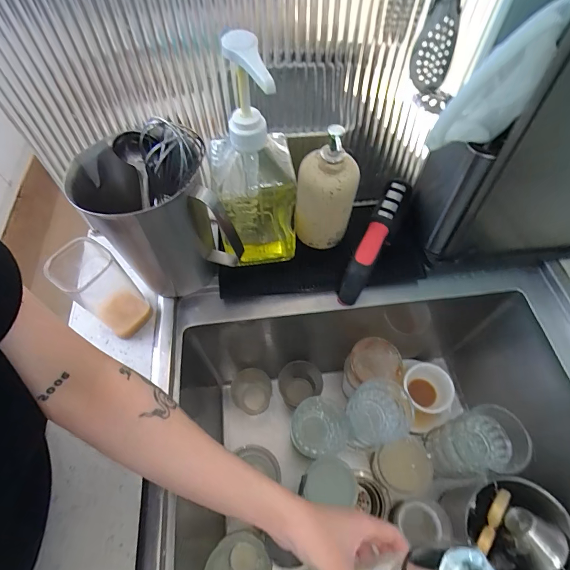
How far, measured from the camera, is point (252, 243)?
472 millimetres

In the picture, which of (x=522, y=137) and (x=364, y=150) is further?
(x=364, y=150)

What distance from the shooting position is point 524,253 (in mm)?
504

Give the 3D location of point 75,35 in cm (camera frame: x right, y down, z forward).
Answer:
(-20.6, -24.6, 34.5)

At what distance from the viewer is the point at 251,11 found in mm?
364

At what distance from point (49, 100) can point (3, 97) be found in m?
0.04

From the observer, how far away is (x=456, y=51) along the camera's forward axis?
1.184 feet

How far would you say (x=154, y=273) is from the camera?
1.468 ft

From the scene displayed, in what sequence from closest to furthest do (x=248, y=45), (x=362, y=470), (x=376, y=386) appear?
(x=248, y=45), (x=376, y=386), (x=362, y=470)

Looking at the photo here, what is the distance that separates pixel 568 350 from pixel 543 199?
0.735 feet

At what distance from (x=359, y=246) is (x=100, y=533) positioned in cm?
44.9

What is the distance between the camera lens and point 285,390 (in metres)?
0.73

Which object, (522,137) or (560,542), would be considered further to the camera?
(560,542)

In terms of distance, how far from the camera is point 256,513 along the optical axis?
1.049 feet

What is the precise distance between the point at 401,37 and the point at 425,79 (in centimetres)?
8.1

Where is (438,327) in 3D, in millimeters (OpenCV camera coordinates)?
(296, 81, 673)

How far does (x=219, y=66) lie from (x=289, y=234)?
0.22 metres

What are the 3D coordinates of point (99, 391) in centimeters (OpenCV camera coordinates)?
(-15.3, 8.7, 28.8)

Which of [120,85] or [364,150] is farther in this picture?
[364,150]

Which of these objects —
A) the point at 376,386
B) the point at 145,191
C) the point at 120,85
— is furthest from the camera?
the point at 376,386

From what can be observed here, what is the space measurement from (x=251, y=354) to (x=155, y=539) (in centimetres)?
32.5

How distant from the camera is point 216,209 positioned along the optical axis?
1.261 ft

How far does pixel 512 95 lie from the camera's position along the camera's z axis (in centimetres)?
34.2
